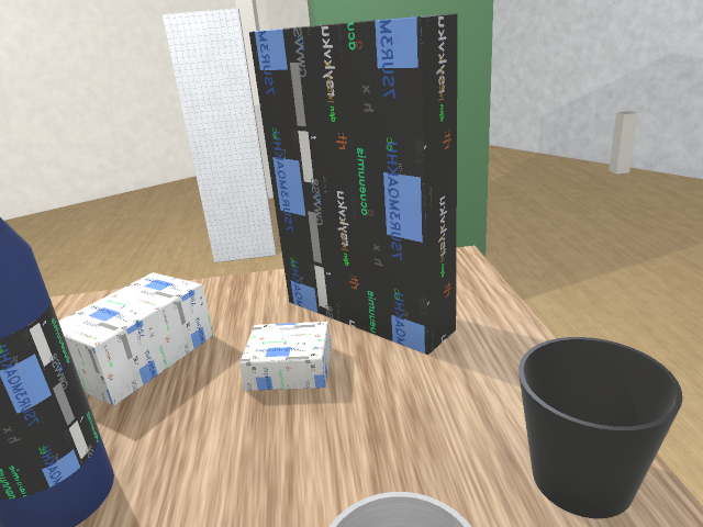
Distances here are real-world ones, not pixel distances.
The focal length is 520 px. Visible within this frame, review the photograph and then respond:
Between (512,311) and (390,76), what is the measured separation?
11.32 inches

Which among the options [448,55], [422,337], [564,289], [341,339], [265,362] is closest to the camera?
[448,55]

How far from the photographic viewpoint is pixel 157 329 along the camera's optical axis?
49.8 centimetres

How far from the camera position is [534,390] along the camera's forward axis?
358mm

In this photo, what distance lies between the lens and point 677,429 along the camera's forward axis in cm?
128.1

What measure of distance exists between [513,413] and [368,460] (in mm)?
125

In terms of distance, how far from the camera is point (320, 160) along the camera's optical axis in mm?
498

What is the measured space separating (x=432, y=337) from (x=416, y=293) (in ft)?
0.164

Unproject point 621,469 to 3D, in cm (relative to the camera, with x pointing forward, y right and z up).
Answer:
(30.0, 15.5, -11.9)

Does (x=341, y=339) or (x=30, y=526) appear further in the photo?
(x=341, y=339)

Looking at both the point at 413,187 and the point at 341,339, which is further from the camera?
the point at 341,339

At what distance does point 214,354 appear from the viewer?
1.748 ft

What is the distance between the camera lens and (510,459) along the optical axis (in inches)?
14.87

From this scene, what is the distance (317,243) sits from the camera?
0.545m

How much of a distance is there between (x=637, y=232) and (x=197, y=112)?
6.606ft

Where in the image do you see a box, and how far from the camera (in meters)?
(135, 334), 0.477 meters

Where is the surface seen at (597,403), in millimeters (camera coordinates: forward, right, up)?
(368, 173, -99)

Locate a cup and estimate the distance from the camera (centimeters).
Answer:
[600, 395], 36.5 centimeters

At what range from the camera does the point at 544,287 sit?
1.982 m
